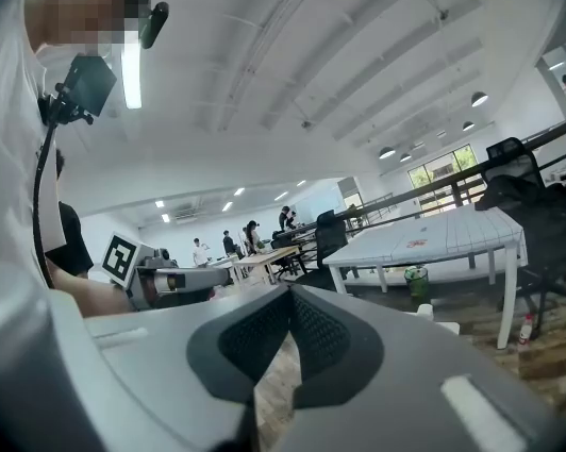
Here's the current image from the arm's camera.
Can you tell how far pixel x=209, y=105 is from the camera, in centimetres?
227.2 centimetres.
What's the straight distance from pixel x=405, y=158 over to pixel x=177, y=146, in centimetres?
721.3 centimetres.
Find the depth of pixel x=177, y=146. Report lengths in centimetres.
246.0 centimetres.
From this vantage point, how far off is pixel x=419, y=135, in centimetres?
429.4 centimetres.
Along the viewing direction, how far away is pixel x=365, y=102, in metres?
3.438 metres.
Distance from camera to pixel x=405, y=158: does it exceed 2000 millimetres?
Yes.
